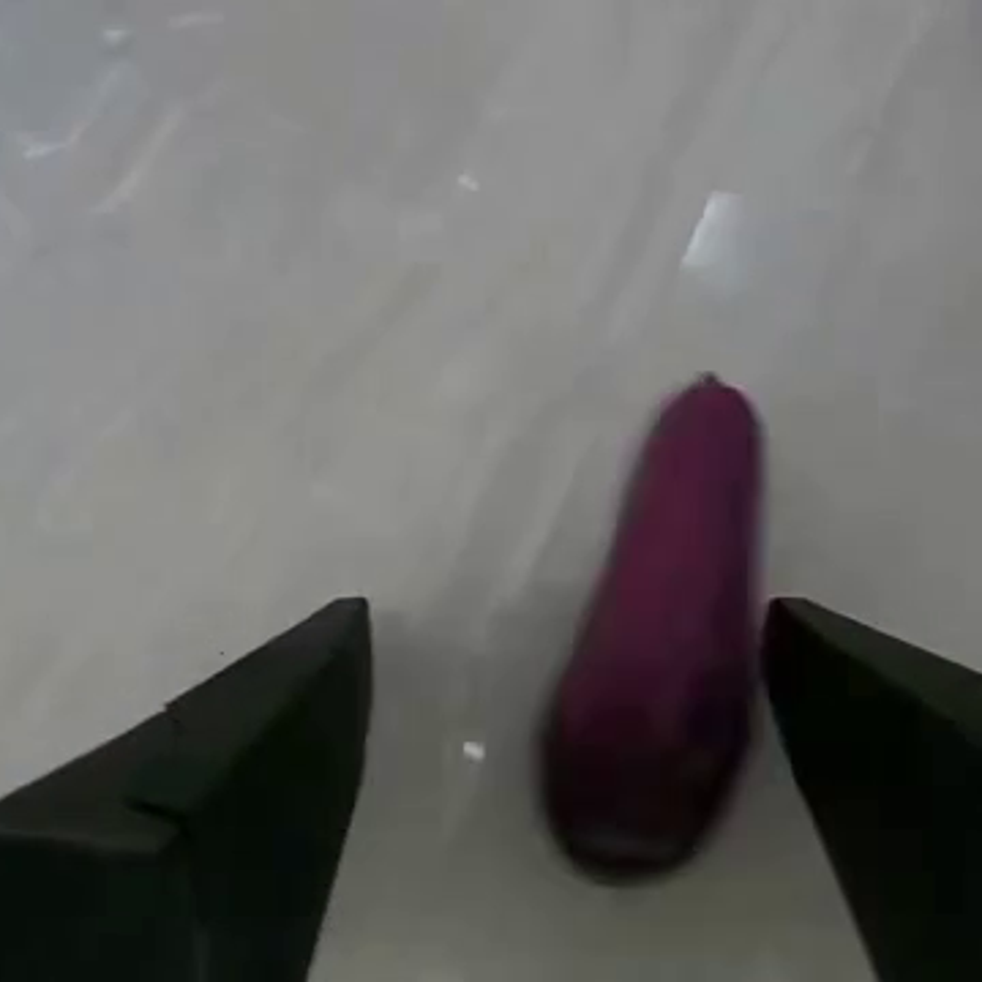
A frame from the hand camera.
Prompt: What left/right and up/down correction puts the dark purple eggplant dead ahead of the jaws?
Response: Right: 0.9 centimetres, up: 0.6 centimetres.

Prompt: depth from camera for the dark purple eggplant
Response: 10.1 centimetres.

